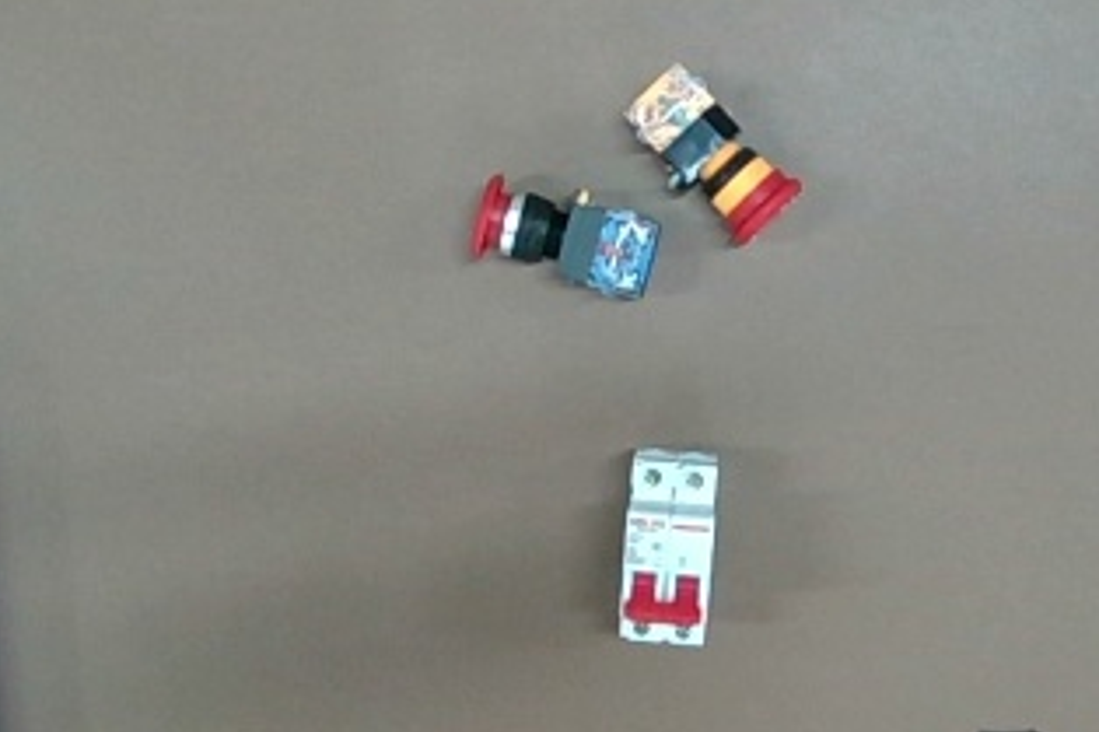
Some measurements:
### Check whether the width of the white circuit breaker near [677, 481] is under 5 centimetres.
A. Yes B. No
A.

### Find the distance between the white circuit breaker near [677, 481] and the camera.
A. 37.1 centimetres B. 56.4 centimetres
B.

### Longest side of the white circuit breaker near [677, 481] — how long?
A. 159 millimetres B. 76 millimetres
B.

